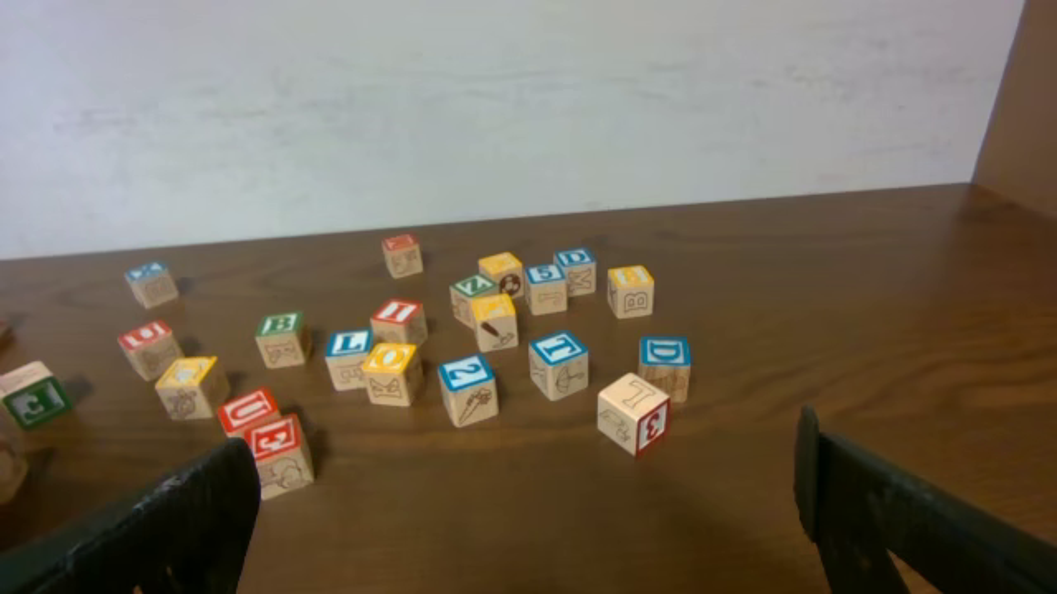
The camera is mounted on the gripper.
To line the green-lettered cube at 35,396 up horizontally with the blue-faced cube at 559,352 in the image, which way should it slide, left or right?
Answer: Right.
To keep a napkin apart from the green-lettered cube at 35,396, which side of the photo, left or right, should it be placed on?
Answer: Right.
